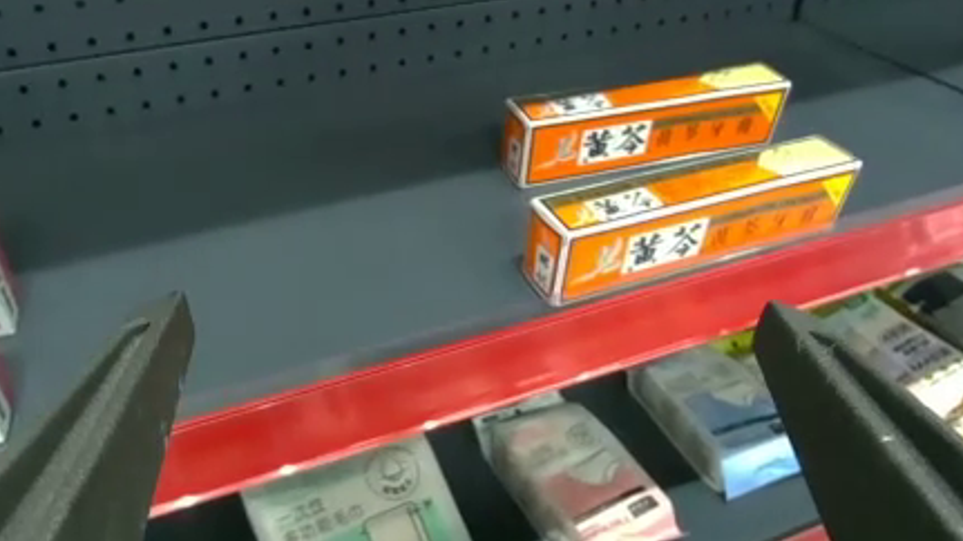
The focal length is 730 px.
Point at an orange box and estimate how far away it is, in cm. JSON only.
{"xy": [626, 231], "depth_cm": 36.1}
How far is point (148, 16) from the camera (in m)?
0.490
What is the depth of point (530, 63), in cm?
59.7
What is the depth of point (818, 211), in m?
0.402
